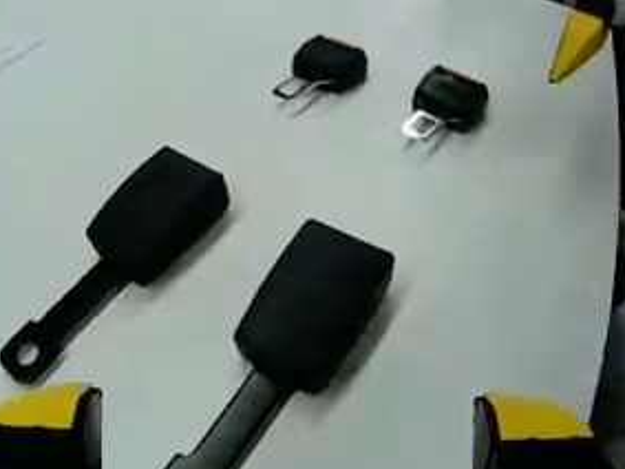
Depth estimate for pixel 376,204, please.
The image puts pixel 376,204 at a depth of 0.279 m.
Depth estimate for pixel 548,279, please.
The image puts pixel 548,279 at a depth of 0.245 m.
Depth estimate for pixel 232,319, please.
The image puts pixel 232,319 at a depth of 0.225 m.
